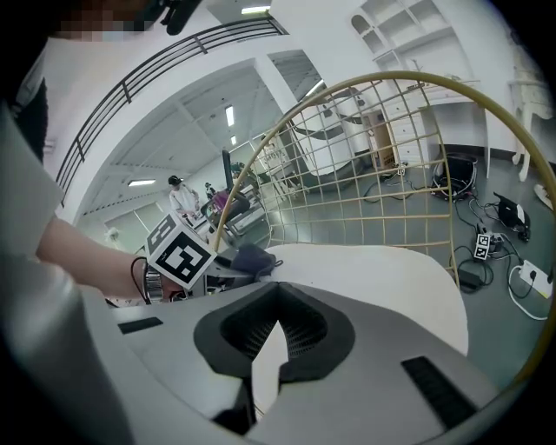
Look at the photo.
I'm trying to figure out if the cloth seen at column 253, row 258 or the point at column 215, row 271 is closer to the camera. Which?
The point at column 215, row 271

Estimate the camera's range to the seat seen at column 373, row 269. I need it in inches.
7.0 in

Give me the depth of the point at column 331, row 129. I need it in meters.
1.218 m

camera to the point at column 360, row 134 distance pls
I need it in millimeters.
1339 mm

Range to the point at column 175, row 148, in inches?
119.6 in

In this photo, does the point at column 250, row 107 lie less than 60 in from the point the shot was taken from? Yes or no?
No

